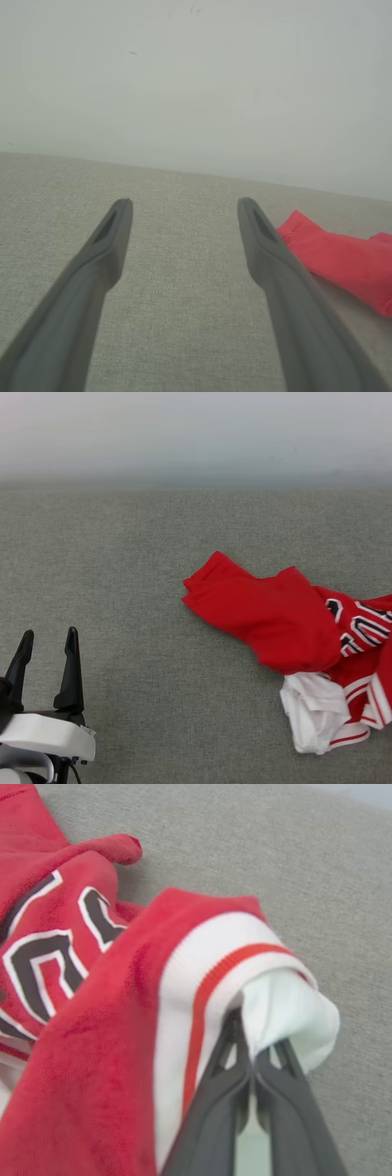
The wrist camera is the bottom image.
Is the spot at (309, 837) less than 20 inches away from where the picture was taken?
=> yes
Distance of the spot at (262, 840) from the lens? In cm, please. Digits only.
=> 31.0
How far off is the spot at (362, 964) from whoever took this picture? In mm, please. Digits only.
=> 250
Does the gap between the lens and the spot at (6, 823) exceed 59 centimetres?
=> no
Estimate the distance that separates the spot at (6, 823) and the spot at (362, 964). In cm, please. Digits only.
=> 26.0
